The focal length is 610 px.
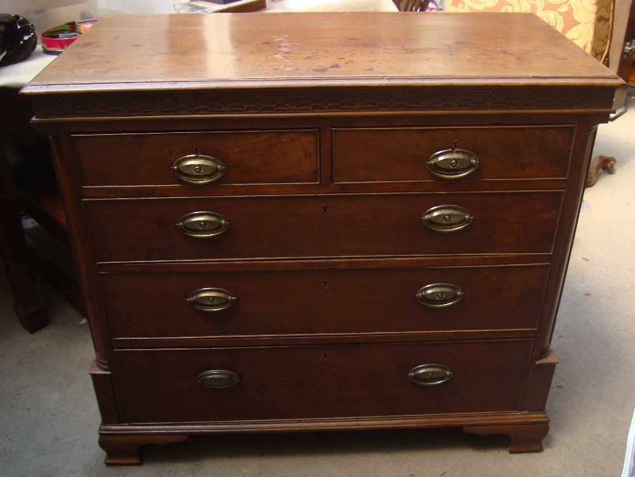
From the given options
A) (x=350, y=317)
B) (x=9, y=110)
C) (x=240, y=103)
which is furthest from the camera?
(x=9, y=110)

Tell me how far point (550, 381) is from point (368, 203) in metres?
0.63

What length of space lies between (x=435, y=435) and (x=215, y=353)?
62cm

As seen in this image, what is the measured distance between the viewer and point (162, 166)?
1.17 meters

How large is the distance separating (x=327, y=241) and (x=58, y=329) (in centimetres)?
110

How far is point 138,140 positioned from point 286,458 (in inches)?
33.5

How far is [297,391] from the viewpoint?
143 centimetres

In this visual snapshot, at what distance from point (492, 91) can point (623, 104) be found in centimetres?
246

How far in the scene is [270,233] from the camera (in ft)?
4.08

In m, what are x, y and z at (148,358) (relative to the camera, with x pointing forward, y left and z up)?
(1.37, 0.38, -0.27)

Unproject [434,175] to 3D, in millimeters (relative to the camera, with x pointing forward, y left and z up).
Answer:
(1198, -229, 122)

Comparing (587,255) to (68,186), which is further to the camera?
(587,255)

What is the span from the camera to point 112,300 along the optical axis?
130cm

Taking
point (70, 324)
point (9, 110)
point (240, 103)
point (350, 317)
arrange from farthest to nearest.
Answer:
point (70, 324)
point (9, 110)
point (350, 317)
point (240, 103)

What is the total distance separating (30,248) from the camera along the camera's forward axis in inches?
88.8

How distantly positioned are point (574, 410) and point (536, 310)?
0.46m

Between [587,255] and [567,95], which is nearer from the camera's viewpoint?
[567,95]

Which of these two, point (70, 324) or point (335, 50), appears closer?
point (335, 50)

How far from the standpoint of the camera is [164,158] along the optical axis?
116cm

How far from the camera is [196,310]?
132cm

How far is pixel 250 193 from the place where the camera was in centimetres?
120

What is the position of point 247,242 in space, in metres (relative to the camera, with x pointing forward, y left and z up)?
(1.25, 0.14, -0.01)

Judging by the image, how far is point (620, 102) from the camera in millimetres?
2891
